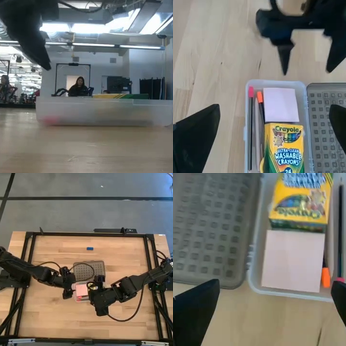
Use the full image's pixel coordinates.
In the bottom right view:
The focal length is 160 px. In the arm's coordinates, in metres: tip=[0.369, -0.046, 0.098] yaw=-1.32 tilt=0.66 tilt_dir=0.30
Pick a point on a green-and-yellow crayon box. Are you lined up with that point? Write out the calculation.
Green-and-yellow crayon box: at (301, 201)
Spot straight below the gripper: (272, 298)
Error right in the image: about 0.034 m
Error up in the image: about 0.105 m
Image right, in the arm's axes = (cos(yaw), sin(yaw)) = (cos(-1.32), sin(-1.32)) = (0.248, -0.969)
Image up, in the arm's axes = (-sin(yaw), cos(yaw)) = (0.969, 0.248)
Move = error right * image right + error up * image up = 0.034 * (0.248, -0.969) + 0.105 * (0.969, 0.248) = (0.110, -0.007) m
Target = tip + move = (0.369, -0.046) + (0.110, -0.007) = (0.479, -0.053) m
Length of the move = sqrt(0.110^2 + (-0.007)^2) = 0.110 m
Lined up (within 0.02 m)? 0.110 >= 0.02, so no
